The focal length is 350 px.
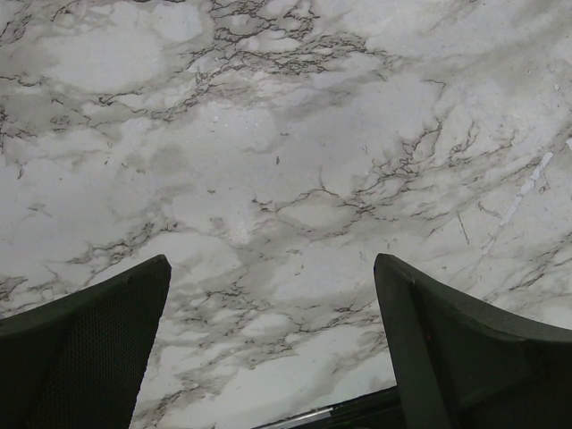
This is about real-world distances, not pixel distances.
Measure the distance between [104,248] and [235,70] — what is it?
175mm

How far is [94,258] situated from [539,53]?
36.3 cm

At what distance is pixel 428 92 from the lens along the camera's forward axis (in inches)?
9.56

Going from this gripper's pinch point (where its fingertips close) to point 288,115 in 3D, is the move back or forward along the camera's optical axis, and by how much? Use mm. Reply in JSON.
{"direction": "forward", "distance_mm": 99}

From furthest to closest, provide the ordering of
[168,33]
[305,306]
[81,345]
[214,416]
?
[214,416] → [305,306] → [168,33] → [81,345]

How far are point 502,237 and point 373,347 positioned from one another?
0.145m

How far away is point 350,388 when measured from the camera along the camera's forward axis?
334 mm

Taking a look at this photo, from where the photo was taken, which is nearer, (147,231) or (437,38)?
(437,38)

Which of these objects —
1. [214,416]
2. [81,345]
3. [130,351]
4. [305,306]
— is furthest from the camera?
[214,416]

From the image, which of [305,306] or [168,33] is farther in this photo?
[305,306]

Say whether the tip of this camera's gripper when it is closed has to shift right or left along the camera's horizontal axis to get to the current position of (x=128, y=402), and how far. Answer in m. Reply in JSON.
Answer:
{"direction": "left", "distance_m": 0.044}

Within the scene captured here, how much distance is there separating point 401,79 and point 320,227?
0.397 ft

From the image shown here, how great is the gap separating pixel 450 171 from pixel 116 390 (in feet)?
0.822

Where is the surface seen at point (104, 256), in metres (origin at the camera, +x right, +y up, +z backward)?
(-0.151, -0.031, -0.284)

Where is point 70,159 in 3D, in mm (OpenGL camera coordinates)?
(-162, 44, -257)

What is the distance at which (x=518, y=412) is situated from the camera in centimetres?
6.3

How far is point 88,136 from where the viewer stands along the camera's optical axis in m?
0.251

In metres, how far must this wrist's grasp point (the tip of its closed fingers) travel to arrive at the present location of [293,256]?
0.137

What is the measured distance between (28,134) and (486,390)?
0.307m

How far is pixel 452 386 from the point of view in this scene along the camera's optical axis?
0.270 feet

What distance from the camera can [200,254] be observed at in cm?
28.4

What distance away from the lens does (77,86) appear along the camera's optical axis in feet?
0.787

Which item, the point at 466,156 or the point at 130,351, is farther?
the point at 466,156

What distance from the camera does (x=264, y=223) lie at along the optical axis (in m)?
0.275

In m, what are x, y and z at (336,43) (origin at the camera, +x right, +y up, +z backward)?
(0.031, 0.117, -0.232)

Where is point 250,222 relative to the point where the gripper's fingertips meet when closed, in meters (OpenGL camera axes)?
(-0.023, 0.016, -0.126)

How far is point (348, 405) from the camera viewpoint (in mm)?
331
